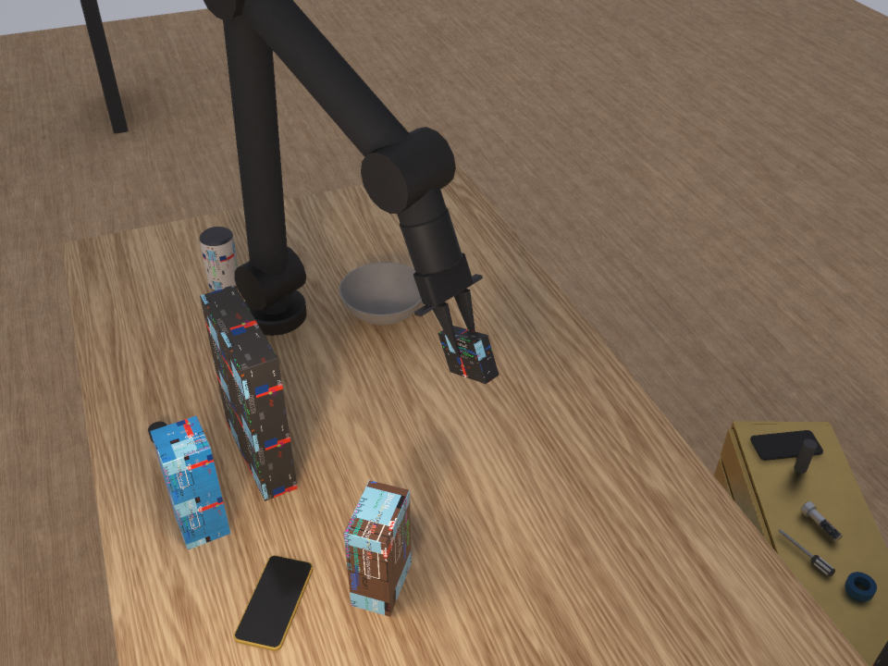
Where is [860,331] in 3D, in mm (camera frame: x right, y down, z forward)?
(1499, -5, 3224)

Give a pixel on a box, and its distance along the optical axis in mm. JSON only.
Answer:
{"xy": [471, 355], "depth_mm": 1374}

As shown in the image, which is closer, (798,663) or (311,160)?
(798,663)

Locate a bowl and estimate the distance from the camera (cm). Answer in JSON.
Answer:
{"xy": [380, 292], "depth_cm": 182.8}

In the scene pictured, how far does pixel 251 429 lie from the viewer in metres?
1.321

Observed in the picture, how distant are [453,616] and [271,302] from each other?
0.704 meters

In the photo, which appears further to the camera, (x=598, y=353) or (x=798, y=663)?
(x=598, y=353)

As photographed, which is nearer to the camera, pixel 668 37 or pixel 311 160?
pixel 311 160

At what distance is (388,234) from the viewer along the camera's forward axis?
6.577ft

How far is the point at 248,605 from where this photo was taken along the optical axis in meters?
1.275

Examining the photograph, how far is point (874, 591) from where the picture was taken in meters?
1.767

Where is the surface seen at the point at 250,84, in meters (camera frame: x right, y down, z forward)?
(-0.304, -0.389, 1.405)

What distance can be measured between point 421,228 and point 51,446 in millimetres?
1965

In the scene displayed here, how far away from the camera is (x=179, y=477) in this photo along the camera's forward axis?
4.130 ft

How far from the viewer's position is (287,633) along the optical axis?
1248mm

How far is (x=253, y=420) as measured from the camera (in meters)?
1.312

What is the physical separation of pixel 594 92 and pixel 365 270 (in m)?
3.230

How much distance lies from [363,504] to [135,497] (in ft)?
1.455

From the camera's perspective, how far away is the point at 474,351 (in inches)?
53.57
